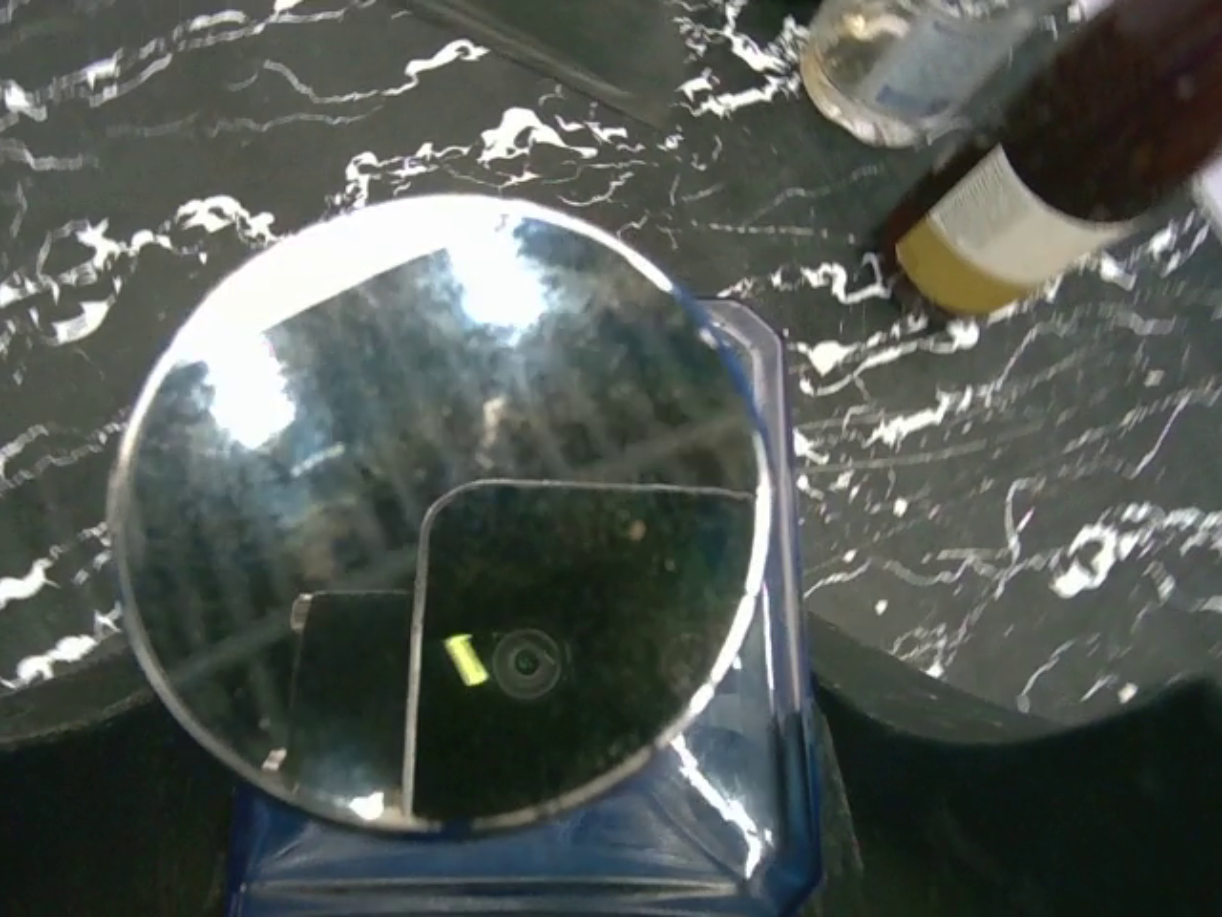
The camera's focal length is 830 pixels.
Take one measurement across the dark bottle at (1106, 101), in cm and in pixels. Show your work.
Real size ≈ 6.5 cm
Endpoints: (1061, 48), (1179, 188)
Apparent size = √((1179 - 1061)² + (188 - 48)²) = 183 px
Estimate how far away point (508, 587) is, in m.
0.08
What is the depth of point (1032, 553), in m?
0.39
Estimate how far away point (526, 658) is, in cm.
7.4
